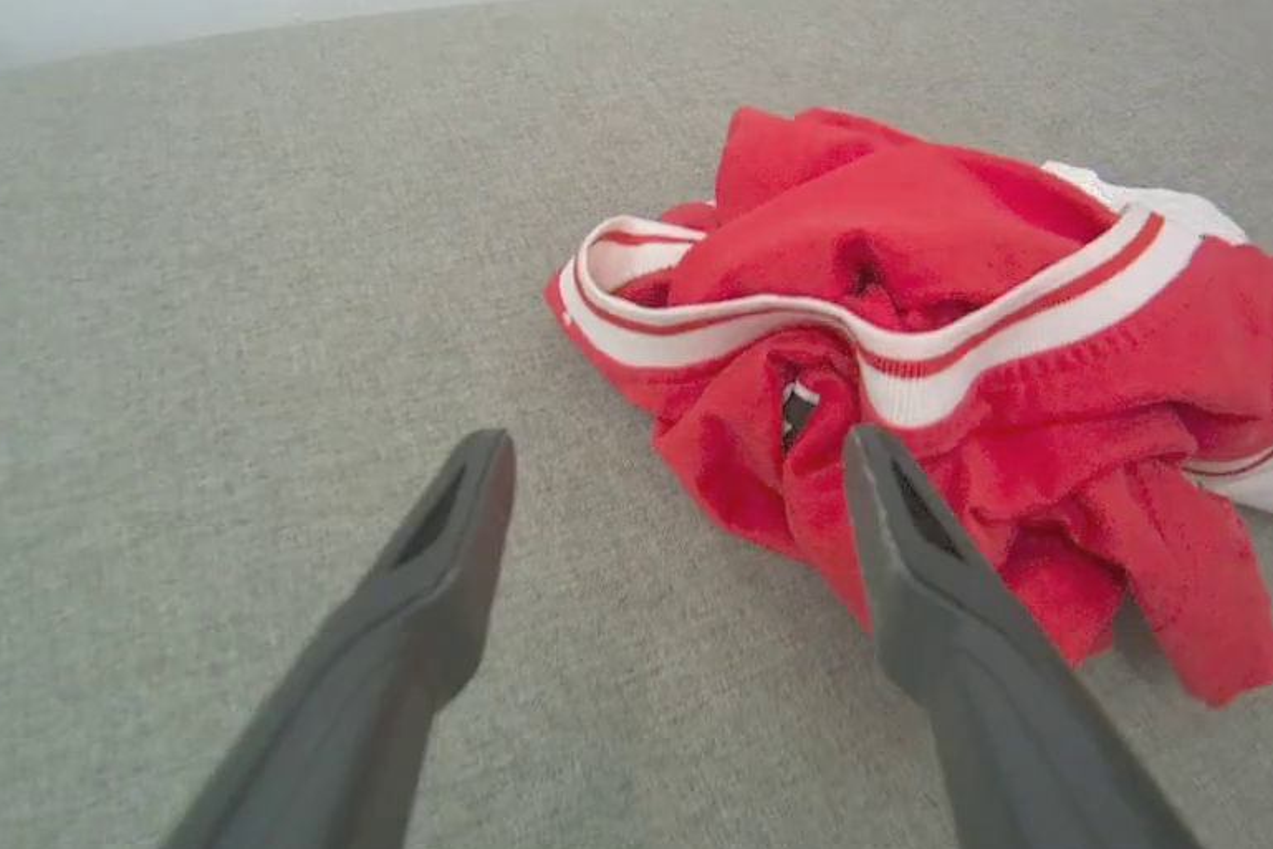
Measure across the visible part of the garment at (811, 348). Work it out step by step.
True span ≈ 18.3 cm
Edge pixels: (565, 268), (1251, 493)
Apparent span = √((1251 − 565)² + (493 − 268)²) = 722 px
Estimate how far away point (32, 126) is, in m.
0.260
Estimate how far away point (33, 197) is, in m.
0.238
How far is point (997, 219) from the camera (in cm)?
17.3
